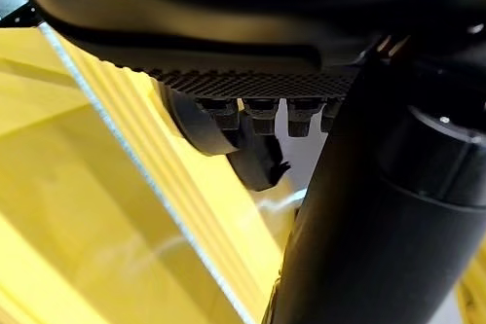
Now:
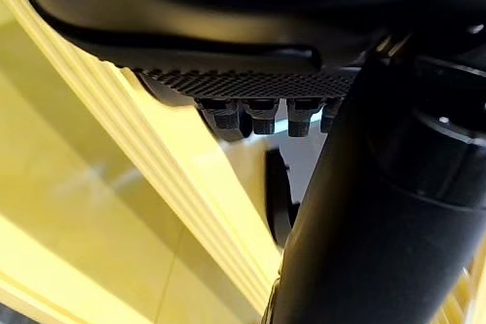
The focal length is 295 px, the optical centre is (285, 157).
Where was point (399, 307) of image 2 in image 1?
on the gripper
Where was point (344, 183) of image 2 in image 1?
on the gripper
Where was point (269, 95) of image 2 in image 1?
on the gripper
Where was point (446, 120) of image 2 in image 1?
on the gripper
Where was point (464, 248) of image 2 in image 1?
on the gripper
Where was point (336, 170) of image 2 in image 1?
on the gripper
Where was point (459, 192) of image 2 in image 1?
on the gripper
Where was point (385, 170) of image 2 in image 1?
on the gripper
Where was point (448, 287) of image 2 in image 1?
on the gripper
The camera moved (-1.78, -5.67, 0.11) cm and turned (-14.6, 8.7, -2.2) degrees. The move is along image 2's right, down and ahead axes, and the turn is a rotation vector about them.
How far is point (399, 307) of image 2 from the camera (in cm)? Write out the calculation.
Match in image 1: it moves with the camera, so can't triangulate
Depth by eye ≈ 7.0 cm
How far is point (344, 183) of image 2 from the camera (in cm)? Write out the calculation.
Match in image 1: it moves with the camera, so can't triangulate
Depth by eye ≈ 6.4 cm
